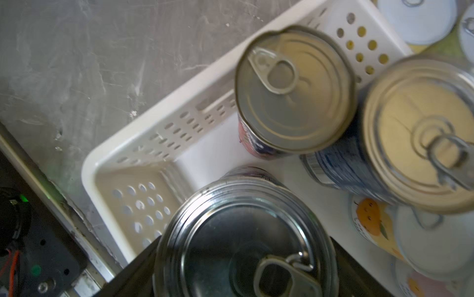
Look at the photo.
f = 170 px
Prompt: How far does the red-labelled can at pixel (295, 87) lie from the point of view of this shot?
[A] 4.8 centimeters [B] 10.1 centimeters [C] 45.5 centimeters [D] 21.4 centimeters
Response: [B]

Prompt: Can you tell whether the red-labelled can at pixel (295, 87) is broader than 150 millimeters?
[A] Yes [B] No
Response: [B]

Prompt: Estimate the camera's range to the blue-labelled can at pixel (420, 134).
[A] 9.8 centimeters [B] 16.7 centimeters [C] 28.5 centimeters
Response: [A]

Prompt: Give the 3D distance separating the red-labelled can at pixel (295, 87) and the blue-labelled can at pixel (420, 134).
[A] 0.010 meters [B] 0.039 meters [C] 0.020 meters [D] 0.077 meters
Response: [D]

